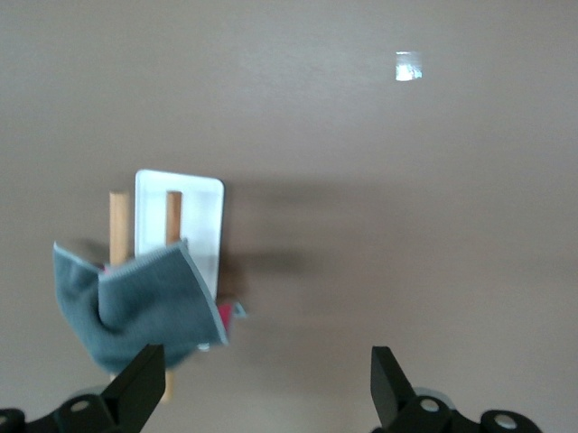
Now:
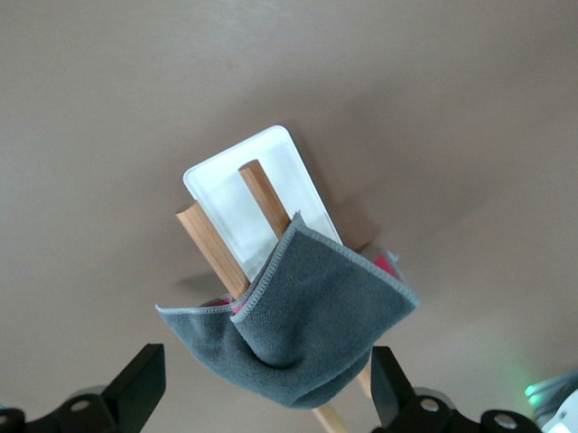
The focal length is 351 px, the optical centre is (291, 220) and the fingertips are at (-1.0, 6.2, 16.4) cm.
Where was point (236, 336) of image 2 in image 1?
[94, 292]
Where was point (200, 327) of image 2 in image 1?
[74, 275]
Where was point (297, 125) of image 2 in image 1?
[232, 188]
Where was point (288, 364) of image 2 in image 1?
[115, 329]
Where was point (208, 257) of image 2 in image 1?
[111, 231]
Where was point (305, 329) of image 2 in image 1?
[141, 312]
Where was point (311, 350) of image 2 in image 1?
[135, 328]
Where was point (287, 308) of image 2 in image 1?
[140, 291]
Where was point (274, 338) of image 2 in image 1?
[117, 306]
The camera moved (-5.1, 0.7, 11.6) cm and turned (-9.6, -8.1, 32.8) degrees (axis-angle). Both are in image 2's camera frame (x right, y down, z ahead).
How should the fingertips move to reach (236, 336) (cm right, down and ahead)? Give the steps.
Same point in image 1: (94, 292)
Lens distortion: small
With the camera's turn undone = (94, 292) rotated by (9.6, 8.1, -32.8) degrees = (206, 306)
Shift in x = 206 − 236 = -30 px
Pixels from centre = 206 − 291 = -85 px
Depth = (focal length × move right − pixels from centre × move ahead) ÷ shift = (351 × (-5.1) − (-85) × 11.6) ÷ (-30) = (-1790.1 − (-986)) ÷ (-30) = -804.1 ÷ (-30) = 26.8 cm
Right of the camera = (x − centre x) × depth ÷ focal length = (236 − 291) × 26.8 ÷ 351 = -4.2 cm
Down from the camera = (y − centre y) × depth ÷ focal length = (336 − 220) × 26.8 ÷ 351 = 8.9 cm
From the fingertips = (right, down, depth) − fingertips = (-4.2, 8.9, 26.8) − (-1.0, 6.2, 16.4) = (-3.2, 2.7, 10.4) cm
Between the fingers? no
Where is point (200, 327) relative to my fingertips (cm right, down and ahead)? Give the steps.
Same point in image 1: (74, 275)
Lens distortion: small
With the camera's turn undone = (74, 275) rotated by (9.6, 8.1, -32.8) degrees = (182, 302)
Shift in y = 302 − 327 = -25 px
Pixels from centre = 302 − 220 = 82 px
Depth = (focal length × move down − pixels from centre × move ahead) ÷ shift = (351 × 0.7 − 82 × 11.6) ÷ (-25) = (245.7 − 951.2) ÷ (-25) = -705.5 ÷ (-25) = 28.2 cm
Right of the camera = (x − centre x) × depth ÷ focal length = (200 − 291) × 28.2 ÷ 351 = -7.3 cm
Down from the camera = (y − centre y) × depth ÷ focal length = (327 − 220) × 28.2 ÷ 351 = 8.6 cm
From the fingertips = (right, down, depth) − fingertips = (-7.3, 8.6, 28.2) − (-1.0, 6.2, 16.4) = (-6.3, 2.4, 11.8) cm
Between the fingers? no
